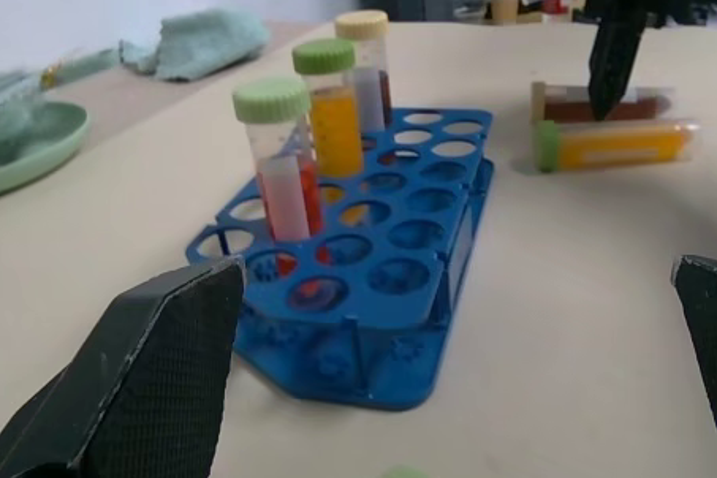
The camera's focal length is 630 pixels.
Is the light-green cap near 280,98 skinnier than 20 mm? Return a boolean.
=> False
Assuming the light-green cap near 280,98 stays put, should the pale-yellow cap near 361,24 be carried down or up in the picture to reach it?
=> Down
